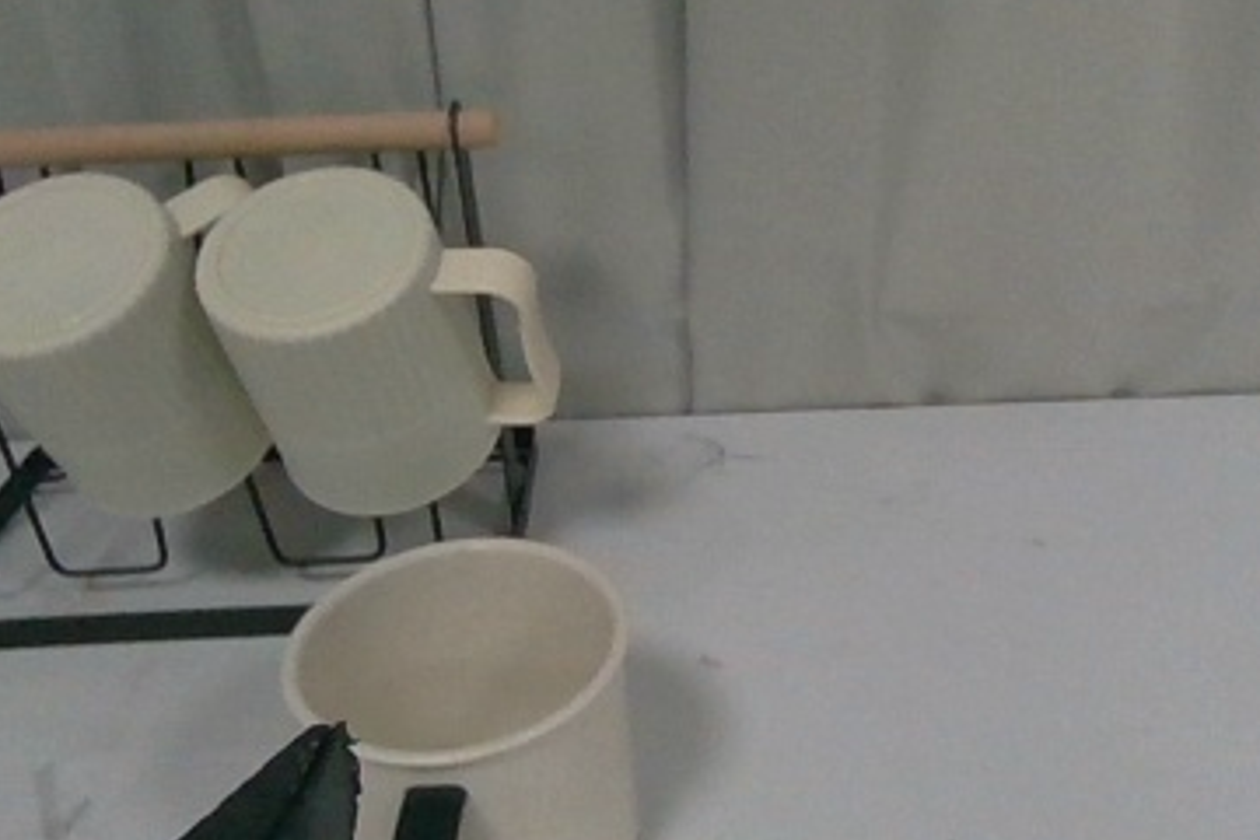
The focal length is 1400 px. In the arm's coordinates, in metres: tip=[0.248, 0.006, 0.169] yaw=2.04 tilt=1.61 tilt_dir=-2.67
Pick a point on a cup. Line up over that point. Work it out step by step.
Cup: at (460, 656)
Spot straight below the gripper: below the image
Offset right in the image ≈ -0.108 m
Offset up in the image ≈ 0.277 m
Image right, in the arm's axes = (cos(yaw), sin(yaw)) = (cos(2.04), sin(2.04)) = (-0.452, 0.892)
Image up, in the arm's axes = (-sin(yaw), cos(yaw)) = (-0.892, -0.452)
Move = offset right * image right + offset up * image up = -0.108 * (-0.452, 0.892) + 0.277 * (-0.892, -0.452) = (-0.198, -0.222) m
Target = tip + move = (0.248, 0.006) + (-0.198, -0.222) = (0.050, -0.216) m
Distance to move = sqrt((-0.198)^2 + (-0.222)^2) = 0.297 m
Lined up already (within 0.02 m)? 0.297 >= 0.02, so no
